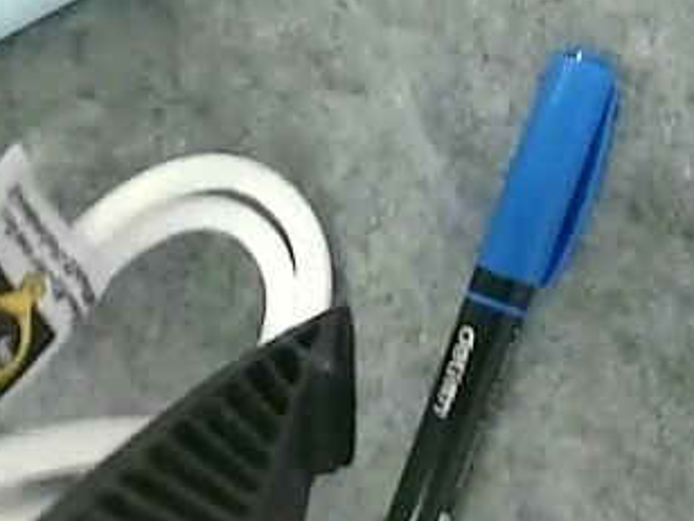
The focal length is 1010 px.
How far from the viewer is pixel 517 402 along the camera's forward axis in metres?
0.181

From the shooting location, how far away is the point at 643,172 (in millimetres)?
178

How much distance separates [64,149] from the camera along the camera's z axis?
0.182 m

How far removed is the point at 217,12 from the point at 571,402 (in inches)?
3.67

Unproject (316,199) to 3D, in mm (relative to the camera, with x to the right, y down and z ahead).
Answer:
(-5, -11, 181)

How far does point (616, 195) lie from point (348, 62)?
5.4 centimetres

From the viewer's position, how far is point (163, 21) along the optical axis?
18.0 centimetres

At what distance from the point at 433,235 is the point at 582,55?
41mm

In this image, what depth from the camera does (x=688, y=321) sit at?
0.178 meters

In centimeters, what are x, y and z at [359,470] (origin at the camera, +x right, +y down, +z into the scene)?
(0.2, 3.7, 18.2)

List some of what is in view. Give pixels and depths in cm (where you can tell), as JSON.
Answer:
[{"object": "blue pen", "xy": [548, 163], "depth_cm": 17.1}, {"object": "white pull cord", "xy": [212, 177]}]

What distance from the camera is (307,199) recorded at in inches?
7.11

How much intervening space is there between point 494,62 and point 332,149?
0.033 meters

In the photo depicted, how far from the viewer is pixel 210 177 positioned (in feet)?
0.589

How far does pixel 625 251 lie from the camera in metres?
0.178
